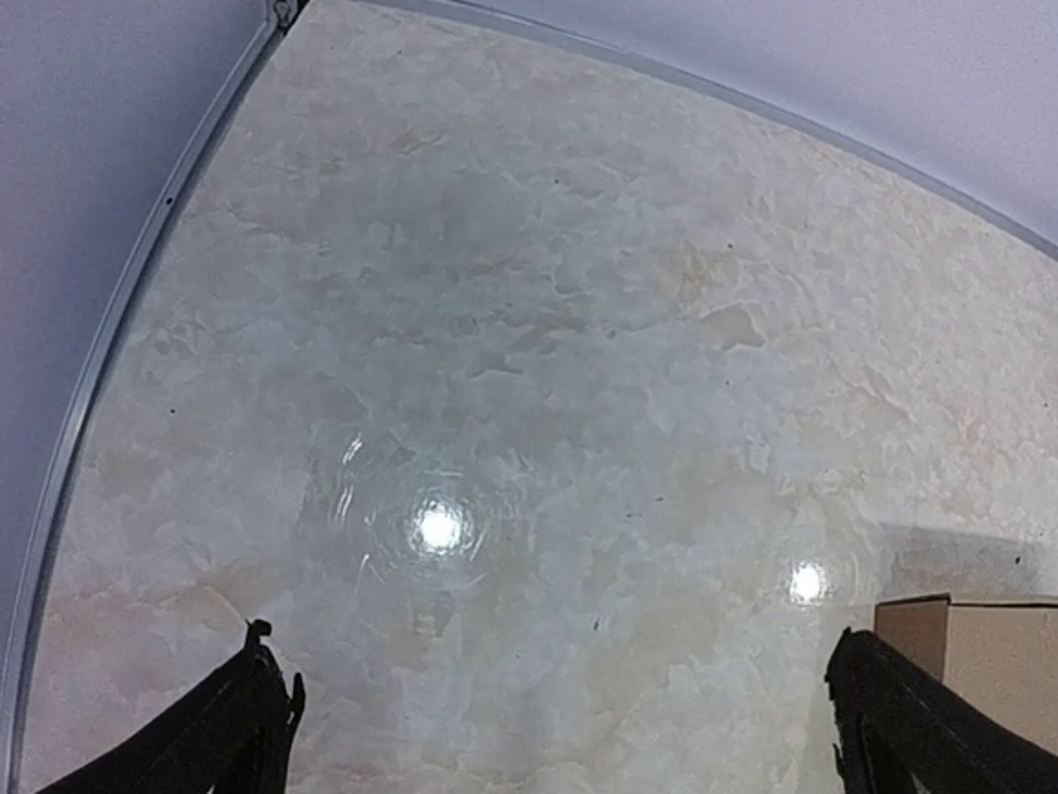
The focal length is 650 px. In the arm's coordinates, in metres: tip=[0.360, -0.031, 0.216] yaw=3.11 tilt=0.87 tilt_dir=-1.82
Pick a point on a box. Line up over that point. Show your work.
Box: pixel (1018, 657)
Spot straight below the gripper: (447, 637)
Gap right in the picture ≈ 0.309 m
Gap up in the picture ≈ -0.045 m
Picture right, in the arm's axes = (cos(yaw), sin(yaw)) = (cos(3.11), sin(3.11)) = (-1.000, 0.032)
Picture up, in the arm's axes = (-sin(yaw), cos(yaw)) = (-0.032, -1.000)
Move = gap right × picture right + gap up × picture up = 0.309 × (-1.000, 0.032) + (-0.045) × (-0.032, -1.000) = (-0.308, 0.055) m
Goal = tip + move = (0.360, -0.031) + (-0.308, 0.055) = (0.052, 0.024) m
Distance to move = √((-0.308)² + 0.055²) = 0.313 m
Already lined up (within 0.02 m)? 0.313 ≥ 0.02, so no
